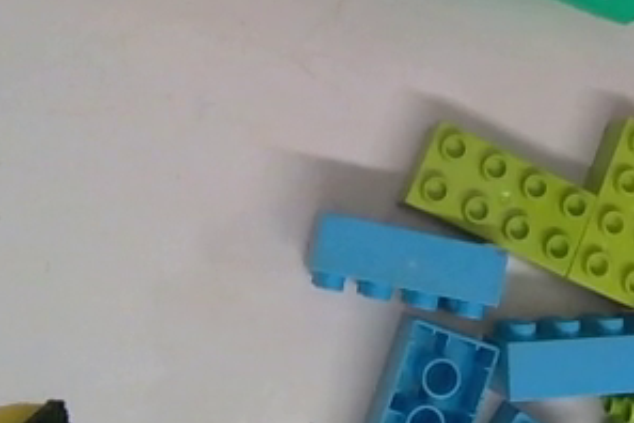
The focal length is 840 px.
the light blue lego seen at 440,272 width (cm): 2.1
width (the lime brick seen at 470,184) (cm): 3.1
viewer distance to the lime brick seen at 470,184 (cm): 29.5
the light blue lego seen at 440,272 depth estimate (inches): 10.9
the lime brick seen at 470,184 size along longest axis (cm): 6.4
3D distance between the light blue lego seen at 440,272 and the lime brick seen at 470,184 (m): 0.035
